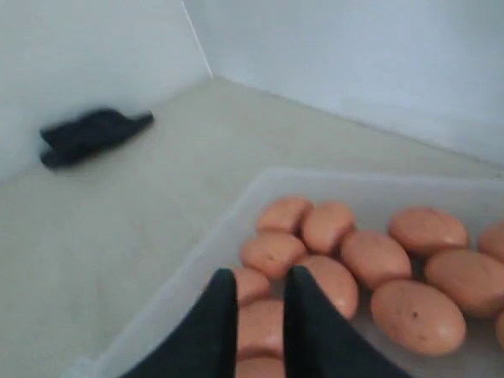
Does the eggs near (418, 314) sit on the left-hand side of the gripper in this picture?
No.
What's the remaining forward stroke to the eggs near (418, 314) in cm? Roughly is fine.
10
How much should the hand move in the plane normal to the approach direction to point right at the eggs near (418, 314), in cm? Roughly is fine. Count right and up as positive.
(10, -9)
